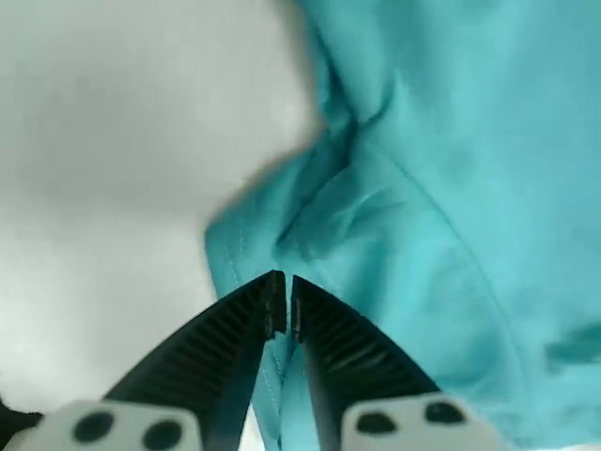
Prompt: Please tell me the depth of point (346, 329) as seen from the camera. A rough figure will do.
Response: 10 cm

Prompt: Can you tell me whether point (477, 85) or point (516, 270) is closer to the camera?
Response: Point (477, 85)

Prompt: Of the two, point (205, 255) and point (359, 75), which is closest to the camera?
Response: Point (359, 75)

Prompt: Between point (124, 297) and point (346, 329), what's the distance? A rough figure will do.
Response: 9 cm

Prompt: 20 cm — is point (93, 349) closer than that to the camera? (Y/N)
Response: Y

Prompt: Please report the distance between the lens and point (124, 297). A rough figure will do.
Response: 15 cm

